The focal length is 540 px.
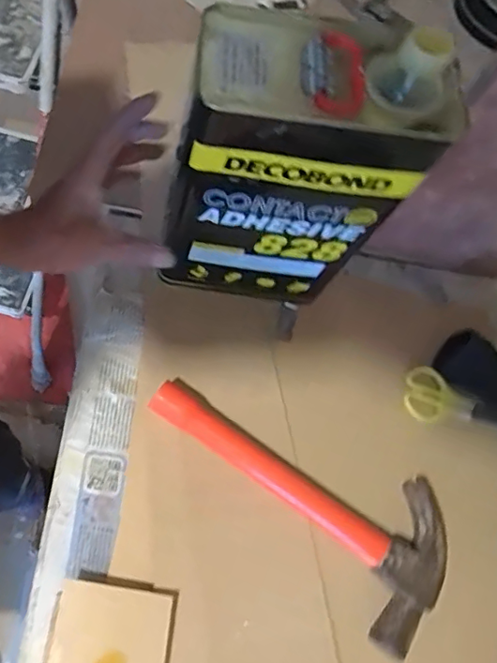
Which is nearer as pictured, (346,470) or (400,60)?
(400,60)

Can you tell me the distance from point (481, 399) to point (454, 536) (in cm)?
12.7

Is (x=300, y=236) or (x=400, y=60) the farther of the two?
(x=300, y=236)

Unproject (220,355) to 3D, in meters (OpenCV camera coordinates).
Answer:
(-0.031, 0.023, 0.523)

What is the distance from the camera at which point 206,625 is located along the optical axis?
0.430m

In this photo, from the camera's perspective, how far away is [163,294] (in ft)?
1.709

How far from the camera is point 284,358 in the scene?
1.745 ft

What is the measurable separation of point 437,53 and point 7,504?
1.962 feet

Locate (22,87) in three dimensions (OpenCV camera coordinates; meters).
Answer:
(-0.361, -0.389, 0.803)

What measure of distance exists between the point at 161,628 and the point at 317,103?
37.2cm

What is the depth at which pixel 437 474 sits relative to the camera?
51.5cm

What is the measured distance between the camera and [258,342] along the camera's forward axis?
52.9 centimetres

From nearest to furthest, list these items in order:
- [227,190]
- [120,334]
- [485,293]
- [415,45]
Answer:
[415,45], [227,190], [120,334], [485,293]

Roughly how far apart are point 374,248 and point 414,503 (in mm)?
249

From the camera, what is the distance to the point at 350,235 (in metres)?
0.434

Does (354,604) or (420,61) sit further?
(354,604)

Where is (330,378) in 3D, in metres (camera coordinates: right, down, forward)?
(0.072, 0.044, 0.534)

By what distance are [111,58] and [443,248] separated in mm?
428

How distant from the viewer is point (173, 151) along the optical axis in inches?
17.82

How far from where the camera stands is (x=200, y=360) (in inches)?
20.39

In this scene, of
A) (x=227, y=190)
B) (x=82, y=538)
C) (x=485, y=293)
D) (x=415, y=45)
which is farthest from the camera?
(x=485, y=293)

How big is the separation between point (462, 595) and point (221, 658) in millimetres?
204

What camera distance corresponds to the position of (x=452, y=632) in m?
0.472
